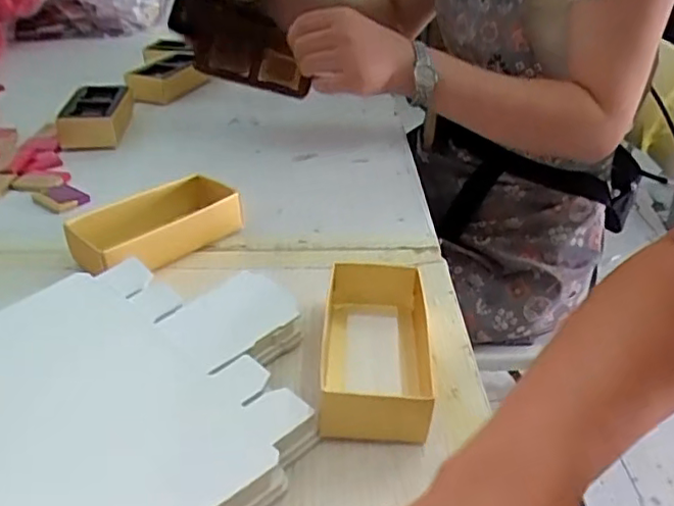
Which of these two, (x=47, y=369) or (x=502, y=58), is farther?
(x=502, y=58)

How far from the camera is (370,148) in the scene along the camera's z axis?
62.5 centimetres

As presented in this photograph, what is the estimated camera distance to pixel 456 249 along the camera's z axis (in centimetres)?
81.8

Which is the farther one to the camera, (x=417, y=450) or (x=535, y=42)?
(x=535, y=42)

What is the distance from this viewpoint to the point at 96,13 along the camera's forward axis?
1.056 meters

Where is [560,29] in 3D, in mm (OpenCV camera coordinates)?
(236, -238, 664)

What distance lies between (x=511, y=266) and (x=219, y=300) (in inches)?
20.12

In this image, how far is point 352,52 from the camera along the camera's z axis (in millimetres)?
562

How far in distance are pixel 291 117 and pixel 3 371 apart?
0.417m

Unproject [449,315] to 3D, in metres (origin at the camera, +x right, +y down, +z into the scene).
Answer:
(0.073, 0.041, 0.404)

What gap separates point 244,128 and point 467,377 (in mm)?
435

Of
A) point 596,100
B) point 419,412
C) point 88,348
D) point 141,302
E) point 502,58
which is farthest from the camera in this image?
point 502,58

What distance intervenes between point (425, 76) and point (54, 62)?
693 mm

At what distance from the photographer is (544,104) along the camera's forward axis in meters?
0.623

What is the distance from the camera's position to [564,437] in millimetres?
221

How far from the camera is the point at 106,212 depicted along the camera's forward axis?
45.4 centimetres

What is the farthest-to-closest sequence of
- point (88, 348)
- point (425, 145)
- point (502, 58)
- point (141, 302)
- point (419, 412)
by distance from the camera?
point (425, 145), point (502, 58), point (141, 302), point (88, 348), point (419, 412)

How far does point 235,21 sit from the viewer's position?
0.613 meters

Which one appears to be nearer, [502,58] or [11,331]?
[11,331]

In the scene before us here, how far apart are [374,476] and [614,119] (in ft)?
1.639

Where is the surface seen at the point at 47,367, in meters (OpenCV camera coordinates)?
(-0.150, 0.059, 0.324)

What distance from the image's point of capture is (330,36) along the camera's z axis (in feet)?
1.835

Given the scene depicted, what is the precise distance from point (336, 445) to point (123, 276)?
172mm
